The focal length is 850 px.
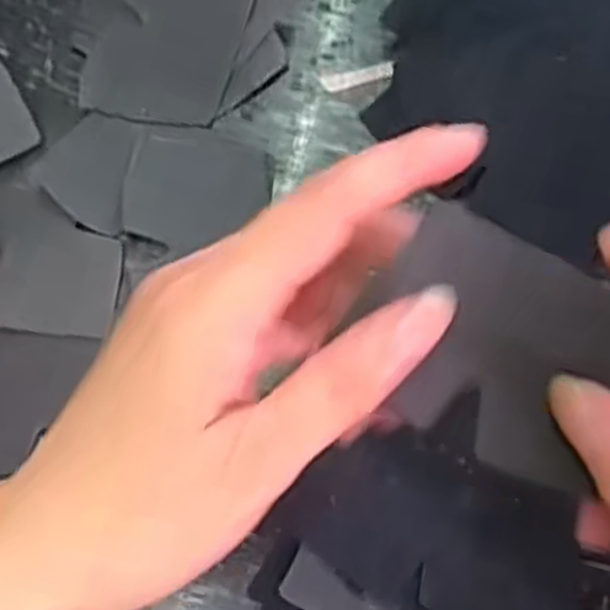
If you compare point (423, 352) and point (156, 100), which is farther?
point (156, 100)

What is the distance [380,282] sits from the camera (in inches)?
8.49

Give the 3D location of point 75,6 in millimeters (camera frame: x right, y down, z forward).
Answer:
(-93, -121, 350)

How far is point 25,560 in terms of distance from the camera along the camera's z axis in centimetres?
19.5

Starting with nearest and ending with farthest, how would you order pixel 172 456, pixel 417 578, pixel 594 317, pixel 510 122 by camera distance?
pixel 172 456
pixel 594 317
pixel 417 578
pixel 510 122

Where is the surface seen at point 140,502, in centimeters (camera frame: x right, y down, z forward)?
(-3.6, 4.4, 19.0)

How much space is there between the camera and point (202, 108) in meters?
0.33

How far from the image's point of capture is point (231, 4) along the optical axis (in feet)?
1.09

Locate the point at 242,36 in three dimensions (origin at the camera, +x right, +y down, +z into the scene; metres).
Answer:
(-0.024, -0.105, 0.334)

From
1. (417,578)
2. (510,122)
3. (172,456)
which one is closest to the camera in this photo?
(172,456)

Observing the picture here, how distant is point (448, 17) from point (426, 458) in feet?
0.53

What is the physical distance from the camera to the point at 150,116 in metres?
0.33

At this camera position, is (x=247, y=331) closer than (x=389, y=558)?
Yes

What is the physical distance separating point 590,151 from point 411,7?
3.46 inches

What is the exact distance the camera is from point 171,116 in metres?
0.33

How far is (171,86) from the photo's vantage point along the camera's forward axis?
0.33m

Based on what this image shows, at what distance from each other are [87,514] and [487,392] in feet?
0.34

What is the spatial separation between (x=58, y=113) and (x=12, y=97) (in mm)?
17

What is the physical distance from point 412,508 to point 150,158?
162 mm

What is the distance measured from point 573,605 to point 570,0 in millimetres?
208

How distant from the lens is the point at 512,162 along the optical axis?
310mm

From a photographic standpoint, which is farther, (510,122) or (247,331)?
(510,122)

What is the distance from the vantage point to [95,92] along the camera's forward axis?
0.33 m
